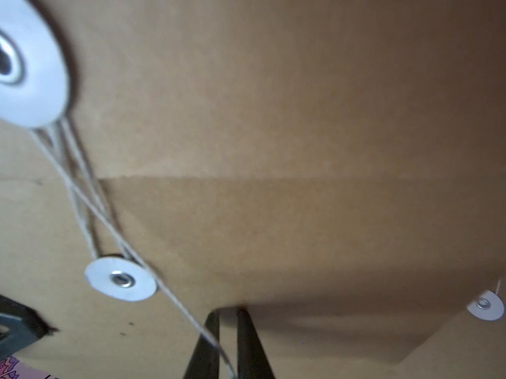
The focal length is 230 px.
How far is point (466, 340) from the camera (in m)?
0.196
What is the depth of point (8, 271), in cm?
8.8
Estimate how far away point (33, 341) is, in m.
0.111
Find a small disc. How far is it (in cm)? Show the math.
Location: (115, 275)
Opposite edges: (88, 265), (154, 292)
Size in pixels = sqrt((154 - 88)^2 + (292 - 265)^2) = 71 px
Real size ≈ 2.5 cm
Distance = focal length * real size / size in pixels = 230 * 2.5 / 71 = 8.1 cm
